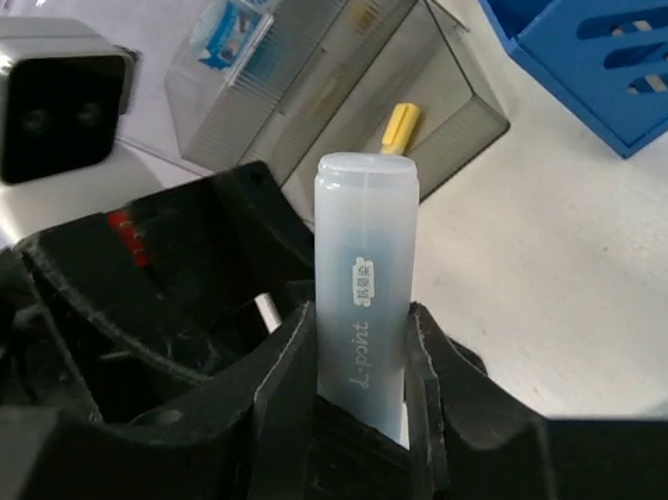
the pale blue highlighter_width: 2.2 cm
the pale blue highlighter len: 6.4 cm
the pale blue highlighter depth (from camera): 12.3 cm
